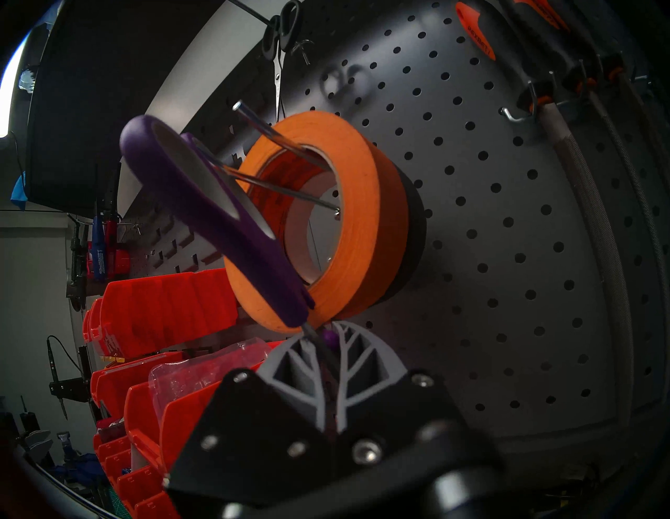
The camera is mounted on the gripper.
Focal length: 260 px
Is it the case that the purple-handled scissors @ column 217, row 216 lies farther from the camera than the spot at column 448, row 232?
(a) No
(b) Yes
(a)
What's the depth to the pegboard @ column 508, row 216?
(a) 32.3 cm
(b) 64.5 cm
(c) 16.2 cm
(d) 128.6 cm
(c)
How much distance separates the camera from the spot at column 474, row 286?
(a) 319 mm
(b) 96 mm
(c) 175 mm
(c)
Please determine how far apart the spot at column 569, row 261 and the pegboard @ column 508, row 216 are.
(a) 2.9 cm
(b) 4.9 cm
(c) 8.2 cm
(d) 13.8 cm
(b)
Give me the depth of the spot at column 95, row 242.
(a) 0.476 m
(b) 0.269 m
(a)
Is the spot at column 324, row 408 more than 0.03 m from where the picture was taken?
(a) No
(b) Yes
(b)
